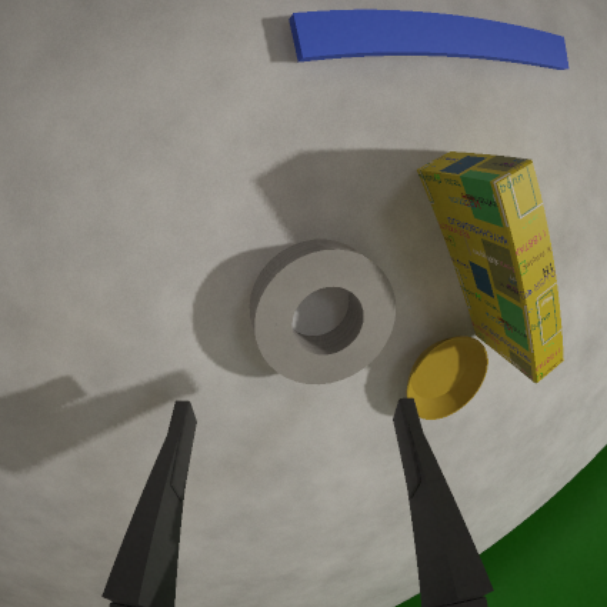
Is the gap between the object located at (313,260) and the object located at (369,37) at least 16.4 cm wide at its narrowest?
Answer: No
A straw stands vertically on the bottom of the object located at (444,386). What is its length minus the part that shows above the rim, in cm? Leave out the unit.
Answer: 1.1
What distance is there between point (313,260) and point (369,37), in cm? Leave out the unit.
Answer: 9.8
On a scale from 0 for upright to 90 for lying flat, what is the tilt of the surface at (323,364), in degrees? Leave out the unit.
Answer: 90
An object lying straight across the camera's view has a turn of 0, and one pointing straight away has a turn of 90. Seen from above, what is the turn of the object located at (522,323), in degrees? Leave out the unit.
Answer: 60
